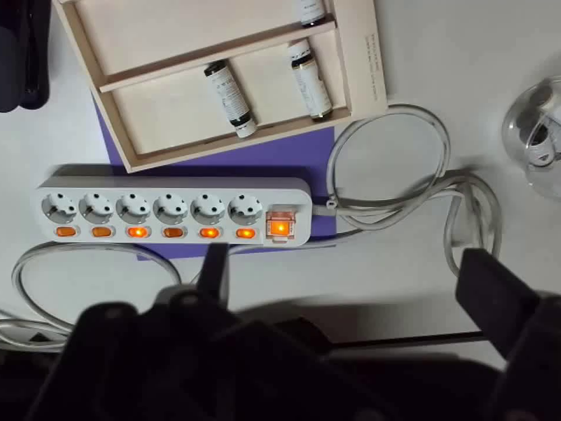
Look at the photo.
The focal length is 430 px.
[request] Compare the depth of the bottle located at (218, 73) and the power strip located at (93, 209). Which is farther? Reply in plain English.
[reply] Of the bottle located at (218, 73) and the power strip located at (93, 209), the one with the larger depth is the power strip.
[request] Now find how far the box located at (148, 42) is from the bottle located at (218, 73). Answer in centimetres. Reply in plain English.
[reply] A string stretched from the bottle located at (218, 73) to the box located at (148, 42) would measure 7.9 cm.
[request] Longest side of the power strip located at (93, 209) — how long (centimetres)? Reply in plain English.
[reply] At full length, the power strip located at (93, 209) measures close to 31.5 cm.
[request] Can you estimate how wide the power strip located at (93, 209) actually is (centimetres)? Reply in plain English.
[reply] The physical width of the power strip located at (93, 209) comes out to 7.9 cm.
